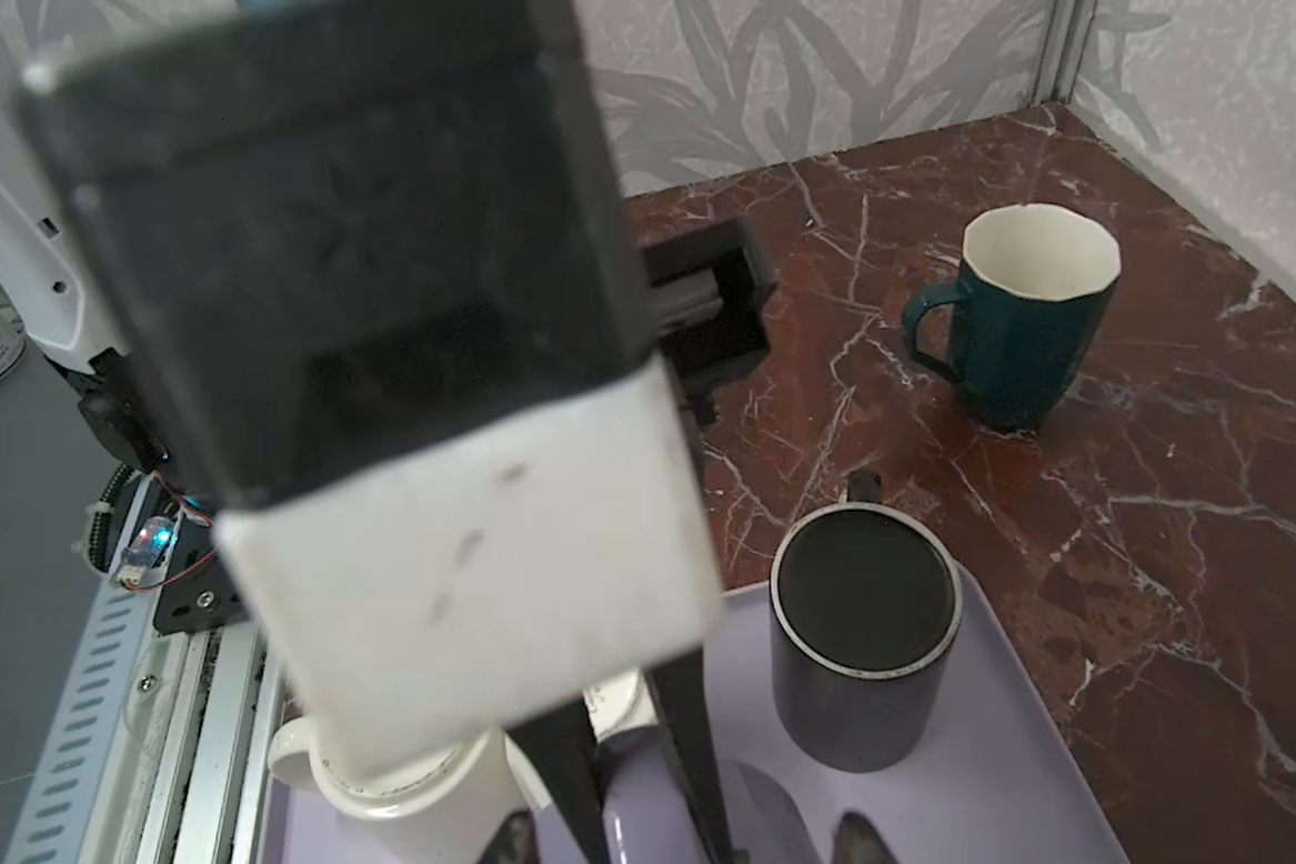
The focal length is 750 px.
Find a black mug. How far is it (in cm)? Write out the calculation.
Location: (861, 580)
Endpoints: (773, 624), (959, 619)
Span in pixels = √((959 − 773)² + (624 − 619)²) = 186 px
Physical span ≈ 7.5 cm
Depth = focal length × physical span / span in pixels = 750 × 7.5 / 186 = 30.2 cm
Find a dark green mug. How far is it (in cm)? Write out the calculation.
Location: (1024, 358)
Endpoints: (961, 261), (1083, 356)
Span in pixels = √((1083 − 961)² + (356 − 261)²) = 155 px
Physical span ≈ 8.9 cm
Depth = focal length × physical span / span in pixels = 750 × 8.9 / 155 = 43.1 cm
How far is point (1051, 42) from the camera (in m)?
0.745
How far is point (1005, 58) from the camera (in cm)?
76.9
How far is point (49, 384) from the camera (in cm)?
61.7
